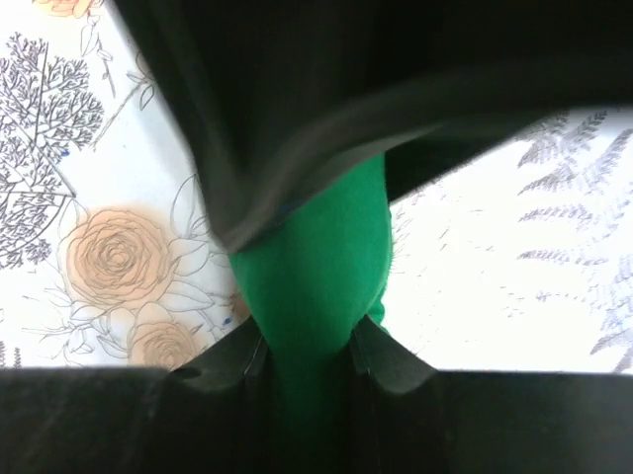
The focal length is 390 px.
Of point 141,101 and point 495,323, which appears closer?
point 141,101

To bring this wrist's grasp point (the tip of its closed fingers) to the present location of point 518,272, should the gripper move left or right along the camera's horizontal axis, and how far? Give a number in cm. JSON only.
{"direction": "right", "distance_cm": 10.0}

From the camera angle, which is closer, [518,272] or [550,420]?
[550,420]

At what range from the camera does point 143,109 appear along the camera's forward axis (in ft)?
0.492

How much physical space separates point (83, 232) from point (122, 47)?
0.238 feet

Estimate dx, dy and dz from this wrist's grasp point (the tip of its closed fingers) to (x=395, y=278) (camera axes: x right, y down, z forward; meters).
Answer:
(0.037, -0.002, 0.026)

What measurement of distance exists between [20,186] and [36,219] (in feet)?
0.044

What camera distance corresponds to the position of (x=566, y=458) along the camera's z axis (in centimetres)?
2.9

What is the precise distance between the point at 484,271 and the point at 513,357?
0.155 feet

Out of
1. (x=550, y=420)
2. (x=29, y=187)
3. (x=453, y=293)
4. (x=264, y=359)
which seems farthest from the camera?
(x=453, y=293)

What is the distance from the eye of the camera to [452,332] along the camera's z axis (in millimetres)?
183

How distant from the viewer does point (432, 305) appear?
18.0cm

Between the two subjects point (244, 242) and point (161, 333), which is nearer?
point (244, 242)

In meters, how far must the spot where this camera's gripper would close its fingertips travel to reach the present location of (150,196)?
0.074

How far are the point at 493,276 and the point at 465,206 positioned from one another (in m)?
0.036

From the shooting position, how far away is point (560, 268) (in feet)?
0.633

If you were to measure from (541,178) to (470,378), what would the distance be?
187mm

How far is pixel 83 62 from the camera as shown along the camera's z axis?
145 mm

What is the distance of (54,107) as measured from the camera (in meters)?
0.144

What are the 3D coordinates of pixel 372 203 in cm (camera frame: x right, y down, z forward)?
(1.5, -1.0, 10.5)

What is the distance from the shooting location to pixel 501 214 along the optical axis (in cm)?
18.5

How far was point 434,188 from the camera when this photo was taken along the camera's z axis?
177mm

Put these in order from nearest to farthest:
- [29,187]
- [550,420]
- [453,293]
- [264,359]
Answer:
[550,420]
[264,359]
[29,187]
[453,293]

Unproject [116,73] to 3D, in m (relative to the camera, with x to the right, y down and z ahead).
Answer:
(-0.077, -0.064, 0.147)

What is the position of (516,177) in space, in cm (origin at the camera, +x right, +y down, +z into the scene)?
(9.6, -3.1, 18.5)

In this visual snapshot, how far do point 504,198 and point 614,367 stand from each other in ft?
0.369

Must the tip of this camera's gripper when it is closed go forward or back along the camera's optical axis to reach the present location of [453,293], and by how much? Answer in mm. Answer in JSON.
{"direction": "forward", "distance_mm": 32}
